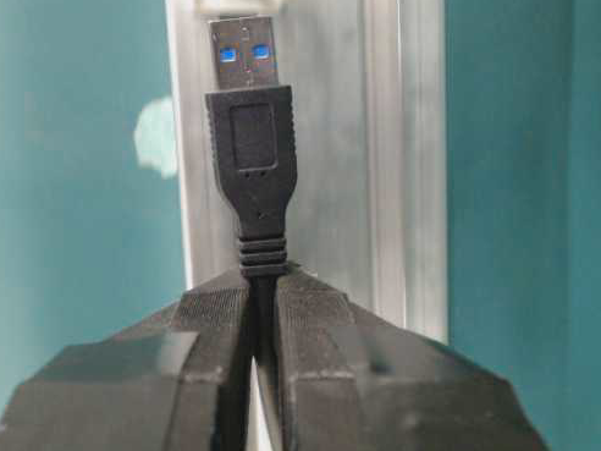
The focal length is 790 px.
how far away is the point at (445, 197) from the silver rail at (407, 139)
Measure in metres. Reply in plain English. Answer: Best guess: 0.016 m.
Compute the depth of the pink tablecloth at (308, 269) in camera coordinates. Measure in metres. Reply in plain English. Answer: I can't see the pink tablecloth here.
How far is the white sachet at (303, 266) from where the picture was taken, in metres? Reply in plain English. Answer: I don't see any white sachet in this image.
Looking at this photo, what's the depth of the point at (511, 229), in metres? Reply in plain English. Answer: It's 0.208 m away.
